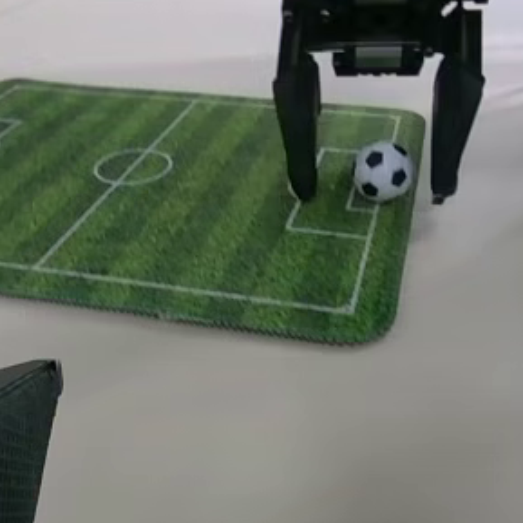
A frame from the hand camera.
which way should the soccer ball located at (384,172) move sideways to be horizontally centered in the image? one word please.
left
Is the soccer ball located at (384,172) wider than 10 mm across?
yes
